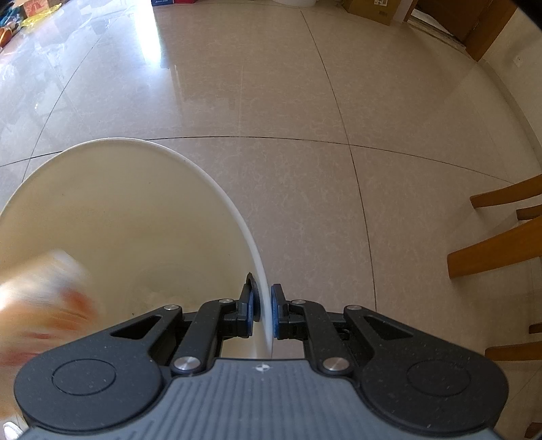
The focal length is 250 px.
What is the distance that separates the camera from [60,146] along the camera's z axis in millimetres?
418

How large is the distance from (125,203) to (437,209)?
1.936 ft

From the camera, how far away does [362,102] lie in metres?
0.548

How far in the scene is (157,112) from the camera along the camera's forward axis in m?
0.465

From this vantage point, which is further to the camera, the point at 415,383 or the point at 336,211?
the point at 336,211

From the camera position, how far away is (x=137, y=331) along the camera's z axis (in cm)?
7.3

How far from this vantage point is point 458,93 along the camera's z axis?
0.698 metres

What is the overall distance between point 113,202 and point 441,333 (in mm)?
575

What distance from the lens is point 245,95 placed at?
0.503 meters

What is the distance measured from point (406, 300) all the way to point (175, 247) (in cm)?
41.2

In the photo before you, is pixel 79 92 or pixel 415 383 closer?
pixel 415 383

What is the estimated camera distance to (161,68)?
1.679 feet

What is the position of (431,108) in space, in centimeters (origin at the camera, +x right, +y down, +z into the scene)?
(53.1, -39.5, 60.3)

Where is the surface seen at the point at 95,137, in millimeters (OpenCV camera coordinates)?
(-370, -207, 432)

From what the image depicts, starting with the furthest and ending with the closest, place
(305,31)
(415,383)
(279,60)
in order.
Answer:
(305,31), (279,60), (415,383)

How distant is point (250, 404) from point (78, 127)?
0.650 metres

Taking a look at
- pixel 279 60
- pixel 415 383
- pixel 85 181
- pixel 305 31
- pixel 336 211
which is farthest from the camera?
pixel 305 31

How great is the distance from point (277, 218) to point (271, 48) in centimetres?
52.7

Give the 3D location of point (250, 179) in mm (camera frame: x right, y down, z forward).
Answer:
(-25, -94, 437)

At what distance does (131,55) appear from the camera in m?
0.528

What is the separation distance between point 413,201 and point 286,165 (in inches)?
11.26

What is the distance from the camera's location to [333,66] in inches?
23.12

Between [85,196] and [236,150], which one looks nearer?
[85,196]
